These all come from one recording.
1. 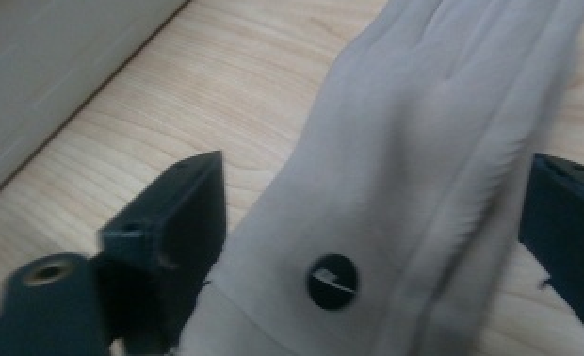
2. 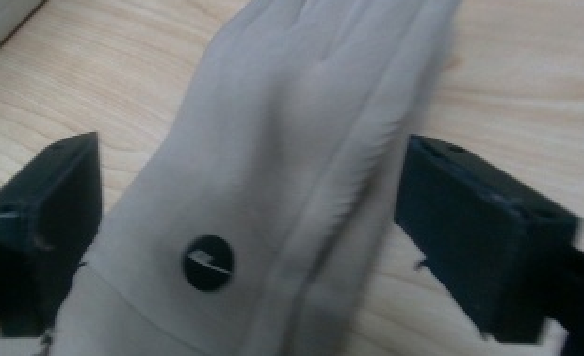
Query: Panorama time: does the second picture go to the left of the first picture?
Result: no
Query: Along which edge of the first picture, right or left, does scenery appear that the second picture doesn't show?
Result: left
